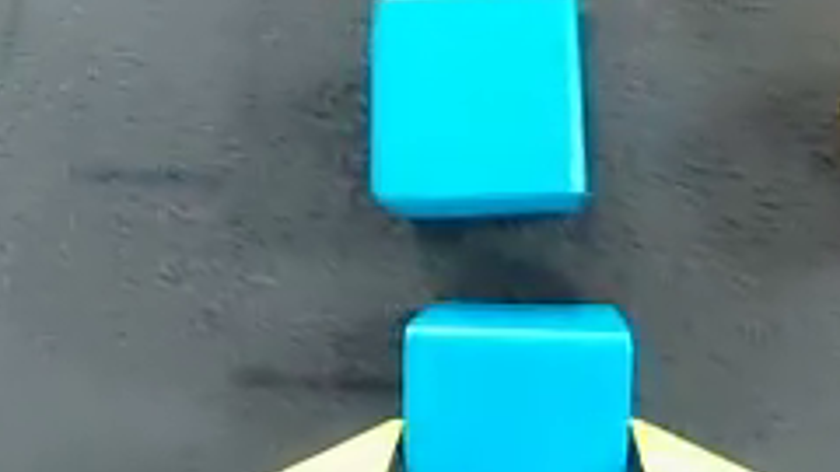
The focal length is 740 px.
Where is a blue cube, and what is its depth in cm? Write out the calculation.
Position in the image: (516, 389)
Opposite edges: (407, 419), (631, 419)
Size in pixels = 631 − 407 = 224 px
Actual size ≈ 3.1 cm
Depth = focal length × actual size ÷ size in pixels = 740 × 3.1 ÷ 224 = 10.2 cm
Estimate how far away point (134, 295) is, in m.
0.130
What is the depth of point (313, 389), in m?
0.125
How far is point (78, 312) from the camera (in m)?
0.130
